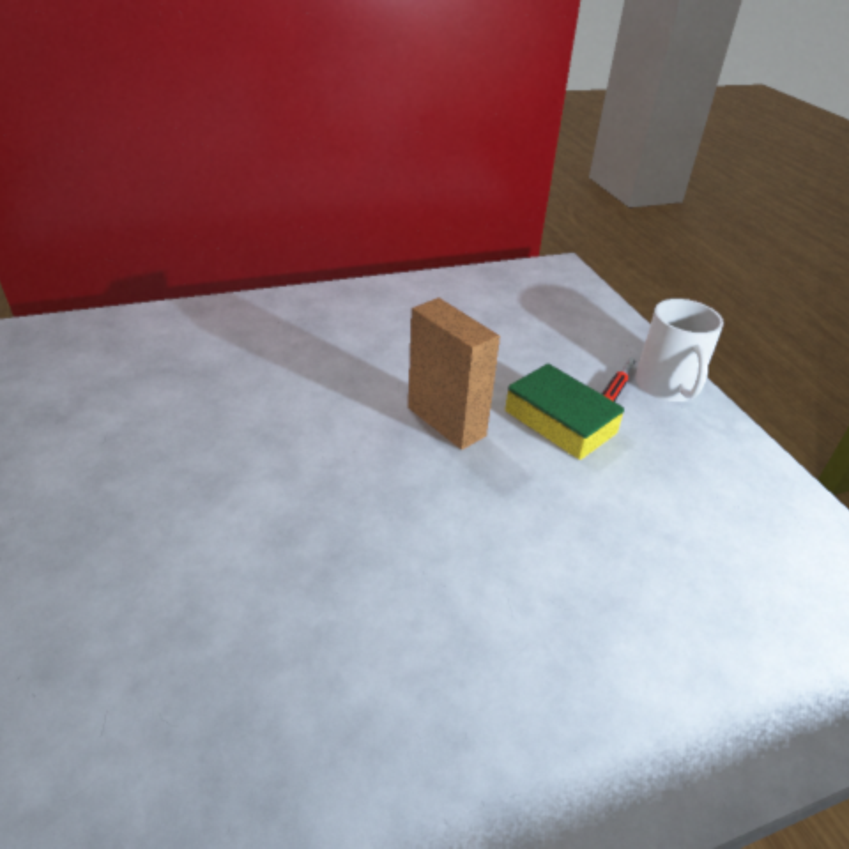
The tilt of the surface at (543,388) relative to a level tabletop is 0 degrees.
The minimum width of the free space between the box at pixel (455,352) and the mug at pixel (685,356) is 8.7 inches.
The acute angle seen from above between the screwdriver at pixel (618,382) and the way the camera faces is 29 degrees.
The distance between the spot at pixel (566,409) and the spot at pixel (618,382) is 4.4 inches.
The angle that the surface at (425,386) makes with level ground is 90 degrees.
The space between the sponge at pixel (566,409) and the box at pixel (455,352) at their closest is 1.8 inches.
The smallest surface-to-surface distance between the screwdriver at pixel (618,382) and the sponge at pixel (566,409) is 0.9 inches.
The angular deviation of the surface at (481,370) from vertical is 0 degrees.
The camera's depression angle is 40 degrees.
